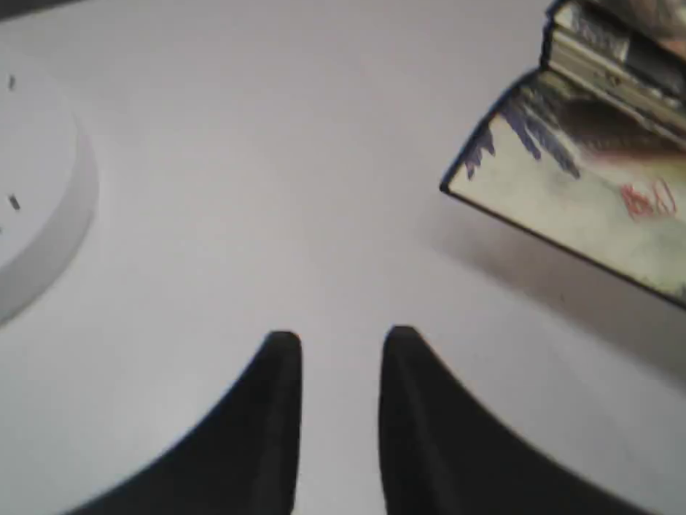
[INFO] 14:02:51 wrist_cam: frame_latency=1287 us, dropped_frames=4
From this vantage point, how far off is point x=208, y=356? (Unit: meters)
around 0.275 m
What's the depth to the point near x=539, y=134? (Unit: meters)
around 0.226 m
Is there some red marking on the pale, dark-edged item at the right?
Yes, there is a red marking on it.
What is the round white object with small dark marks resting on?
It is on a pale, smooth surface.
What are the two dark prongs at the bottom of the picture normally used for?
Gripping and picking things up
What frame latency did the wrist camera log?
The logged frame latency was 1287 us.
